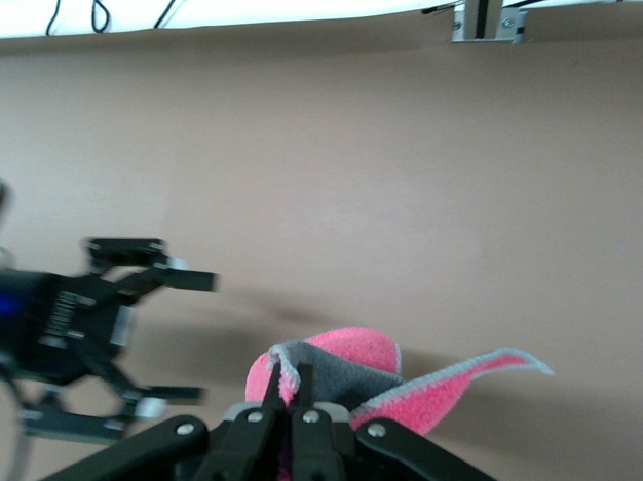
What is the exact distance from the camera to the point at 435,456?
0.098 m

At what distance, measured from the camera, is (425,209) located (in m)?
0.487

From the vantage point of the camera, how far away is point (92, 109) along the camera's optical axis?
2.244ft

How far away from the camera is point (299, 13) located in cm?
57.6

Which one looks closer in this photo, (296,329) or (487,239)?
(487,239)

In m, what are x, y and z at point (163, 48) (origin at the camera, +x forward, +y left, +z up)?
(0.650, 0.259, 0.316)

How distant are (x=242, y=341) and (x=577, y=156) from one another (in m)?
0.468

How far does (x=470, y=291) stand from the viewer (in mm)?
459

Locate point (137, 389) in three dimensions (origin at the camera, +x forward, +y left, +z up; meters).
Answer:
(0.306, 0.143, -0.116)

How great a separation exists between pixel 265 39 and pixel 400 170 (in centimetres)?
29.3

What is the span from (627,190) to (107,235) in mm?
708

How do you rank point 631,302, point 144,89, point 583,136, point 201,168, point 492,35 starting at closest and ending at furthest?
1. point 631,302
2. point 583,136
3. point 492,35
4. point 201,168
5. point 144,89

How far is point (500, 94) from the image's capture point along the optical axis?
476 millimetres

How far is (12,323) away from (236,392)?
0.996 ft

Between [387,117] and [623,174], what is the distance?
272 millimetres

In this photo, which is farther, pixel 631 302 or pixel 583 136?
pixel 583 136

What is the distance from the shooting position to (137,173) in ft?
2.082

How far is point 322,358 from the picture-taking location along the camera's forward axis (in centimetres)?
17.2

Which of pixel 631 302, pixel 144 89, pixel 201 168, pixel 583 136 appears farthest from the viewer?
pixel 144 89

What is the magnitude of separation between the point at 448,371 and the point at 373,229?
33.3 cm

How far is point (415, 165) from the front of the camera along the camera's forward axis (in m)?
0.497

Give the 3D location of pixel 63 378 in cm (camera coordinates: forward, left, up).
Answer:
(29.8, 19.6, -10.5)

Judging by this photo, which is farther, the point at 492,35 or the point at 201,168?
the point at 201,168
